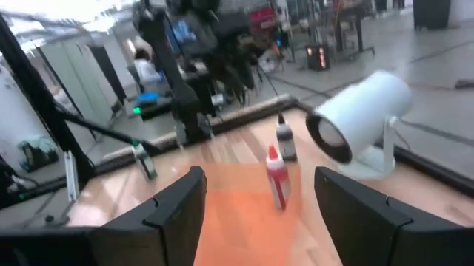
The left-right offset of the orange-red cap near (272, 151) with respect to the end effector is 1.7 inches to the right.
In the left-right direction, the small bottle near (277, 170) is displaced from the claw by 2.1 inches to the right.
The forward offset of the orange-red cap near (272, 151) from the gripper's fingertips along the gripper's axis is 10.1 inches.
The small bottle near (277, 170) appears at a camera distance of 15.2 inches.
